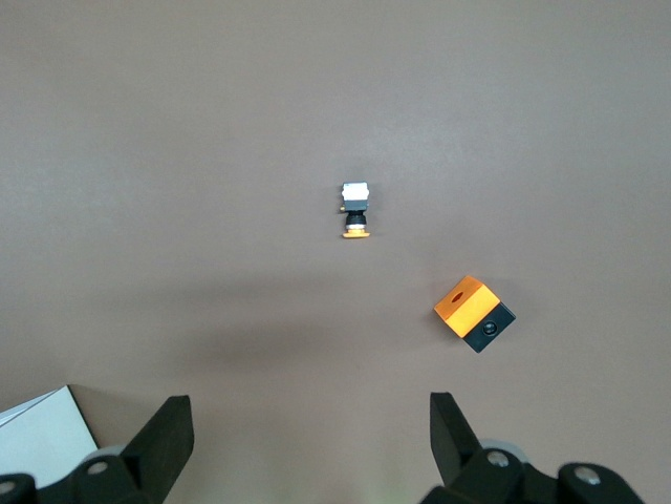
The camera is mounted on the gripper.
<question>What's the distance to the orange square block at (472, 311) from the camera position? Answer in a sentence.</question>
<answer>The orange square block at (472, 311) sits about 21 inches away.</answer>
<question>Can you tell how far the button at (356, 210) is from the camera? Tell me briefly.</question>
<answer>23 inches, roughly.</answer>
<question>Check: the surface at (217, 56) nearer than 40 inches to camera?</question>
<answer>Yes</answer>
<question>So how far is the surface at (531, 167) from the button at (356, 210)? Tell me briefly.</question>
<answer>Just about 10 inches.</answer>
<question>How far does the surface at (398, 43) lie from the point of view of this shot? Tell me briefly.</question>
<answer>22 inches from the camera.</answer>
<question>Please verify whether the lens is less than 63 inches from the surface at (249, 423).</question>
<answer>Yes</answer>
